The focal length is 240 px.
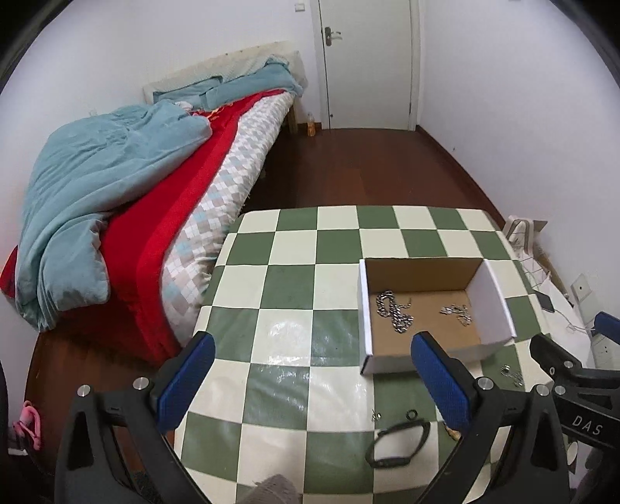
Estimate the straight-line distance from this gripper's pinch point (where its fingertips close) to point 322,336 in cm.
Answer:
17.4

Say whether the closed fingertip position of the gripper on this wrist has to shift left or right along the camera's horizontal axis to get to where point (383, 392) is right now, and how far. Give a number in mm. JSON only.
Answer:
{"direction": "right", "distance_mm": 83}

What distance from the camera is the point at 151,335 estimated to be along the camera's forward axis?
15.33 inches

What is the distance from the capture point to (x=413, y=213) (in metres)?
0.438

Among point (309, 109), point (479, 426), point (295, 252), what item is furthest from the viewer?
point (309, 109)

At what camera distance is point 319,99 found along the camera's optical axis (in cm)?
180.6

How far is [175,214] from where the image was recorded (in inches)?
16.86

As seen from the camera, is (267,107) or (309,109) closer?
(267,107)

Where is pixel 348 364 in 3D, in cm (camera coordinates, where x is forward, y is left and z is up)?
(26.7, -4.4, -12.2)

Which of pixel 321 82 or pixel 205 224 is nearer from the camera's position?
pixel 205 224

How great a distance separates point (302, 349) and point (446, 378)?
0.232 metres

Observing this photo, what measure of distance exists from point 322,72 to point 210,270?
208.4cm

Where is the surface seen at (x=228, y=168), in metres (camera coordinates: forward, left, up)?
(0.613, 0.237, 0.270)

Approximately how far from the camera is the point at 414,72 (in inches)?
58.81

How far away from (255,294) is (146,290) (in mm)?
205

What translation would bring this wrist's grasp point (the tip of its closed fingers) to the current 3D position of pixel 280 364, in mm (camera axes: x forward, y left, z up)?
(142, 38, -90)

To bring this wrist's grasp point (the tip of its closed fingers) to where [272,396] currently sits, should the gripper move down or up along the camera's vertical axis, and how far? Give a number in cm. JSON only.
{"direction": "down", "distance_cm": 12.2}

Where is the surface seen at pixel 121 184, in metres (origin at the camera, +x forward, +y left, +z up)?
(0.429, 0.474, 0.196)

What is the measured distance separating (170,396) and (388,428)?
0.242 m

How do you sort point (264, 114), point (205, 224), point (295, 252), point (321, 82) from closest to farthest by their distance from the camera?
point (295, 252) → point (205, 224) → point (264, 114) → point (321, 82)

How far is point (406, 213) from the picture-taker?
43.9 cm

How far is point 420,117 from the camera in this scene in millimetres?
1809

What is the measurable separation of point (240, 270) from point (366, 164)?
55.14 inches

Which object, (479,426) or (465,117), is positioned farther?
(465,117)

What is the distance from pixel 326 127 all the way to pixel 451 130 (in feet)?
3.859

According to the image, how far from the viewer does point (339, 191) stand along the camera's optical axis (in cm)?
129.2

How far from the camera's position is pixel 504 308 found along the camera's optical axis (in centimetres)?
21.1
